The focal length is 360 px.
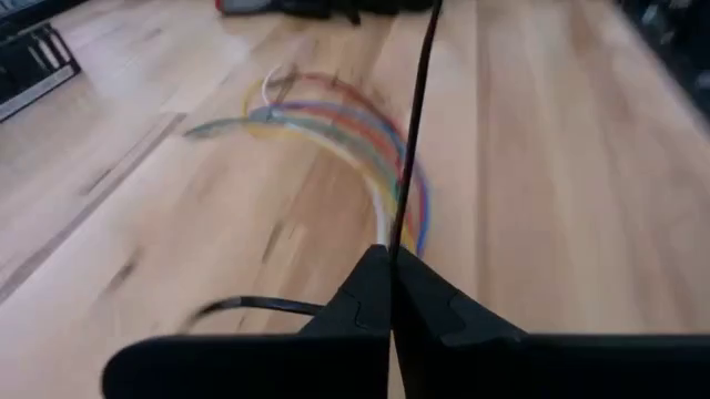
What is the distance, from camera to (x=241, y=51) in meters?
0.372

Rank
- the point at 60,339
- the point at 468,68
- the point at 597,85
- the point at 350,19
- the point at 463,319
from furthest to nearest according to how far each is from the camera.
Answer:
the point at 350,19 → the point at 468,68 → the point at 597,85 → the point at 60,339 → the point at 463,319

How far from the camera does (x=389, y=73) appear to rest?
31.2 centimetres

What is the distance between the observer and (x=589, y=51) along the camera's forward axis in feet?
1.031

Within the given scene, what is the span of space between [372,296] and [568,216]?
0.517ft

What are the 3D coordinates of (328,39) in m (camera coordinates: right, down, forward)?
(-0.030, -0.172, 0.376)

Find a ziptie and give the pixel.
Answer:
(416,122)

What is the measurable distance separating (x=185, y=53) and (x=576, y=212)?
0.390m

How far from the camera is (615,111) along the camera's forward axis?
0.249 m

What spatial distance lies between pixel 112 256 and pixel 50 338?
4.5 centimetres

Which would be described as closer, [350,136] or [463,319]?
[463,319]

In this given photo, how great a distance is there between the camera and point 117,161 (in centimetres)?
25.1

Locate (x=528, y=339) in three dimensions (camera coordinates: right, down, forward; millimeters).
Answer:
(17, 14, 36)

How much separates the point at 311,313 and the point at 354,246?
0.041 meters

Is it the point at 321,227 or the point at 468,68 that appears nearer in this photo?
the point at 321,227

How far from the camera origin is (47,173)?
0.248 m

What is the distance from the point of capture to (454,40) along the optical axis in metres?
0.351

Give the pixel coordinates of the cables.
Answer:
[355, 132]

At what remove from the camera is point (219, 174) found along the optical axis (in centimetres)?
23.3
